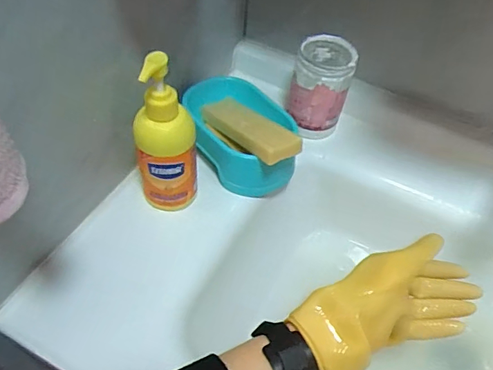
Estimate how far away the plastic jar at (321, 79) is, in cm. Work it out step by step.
Edges: (333, 35), (307, 136)
Actual size ≈ 13.6 cm
Size in pixels = √((333 − 307)² + (136 − 35)²) = 104 px
Focal length ≈ 440 px
Depth = focal length × actual size / size in pixels = 440 × 13.6 / 104 = 57.5 cm
